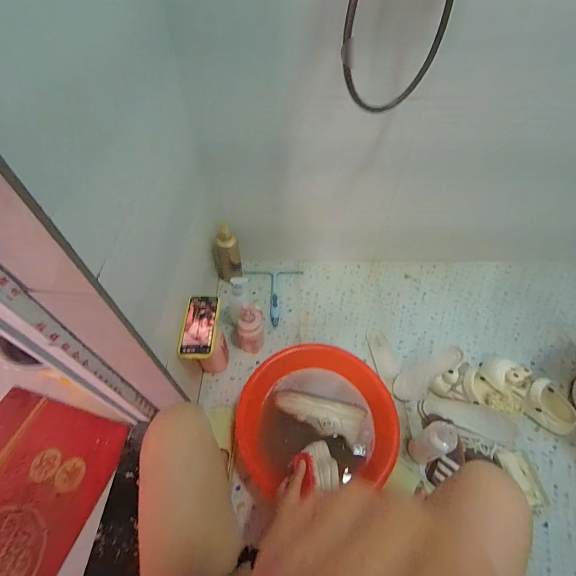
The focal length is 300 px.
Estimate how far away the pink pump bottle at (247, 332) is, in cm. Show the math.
Edges: (249, 306), (249, 353)
Physical size parallel to the image plane ~ 13.7 cm
Size in pixels = 353 - 306 = 47 px
Depth = focal length * physical size / size in pixels = 300 * 13.7 / 47 = 87.4 cm
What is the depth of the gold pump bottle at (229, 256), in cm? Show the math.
Edges: (221, 224), (230, 280)
Physical size parallel to the image plane ~ 19.2 cm
Size in pixels = sqrt((230 - 221)**2 + (280 - 224)**2) = 57 px
Depth = focal length * physical size / size in pixels = 300 * 19.2 / 57 = 101.1 cm
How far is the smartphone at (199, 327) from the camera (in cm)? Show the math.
Edges: (204, 295), (193, 359)
Physical size parallel to the image plane ~ 15.4 cm
Size in pixels = sqrt((204 - 193)**2 + (359 - 295)**2) = 65 px
Depth = focal length * physical size / size in pixels = 300 * 15.4 / 65 = 71.1 cm
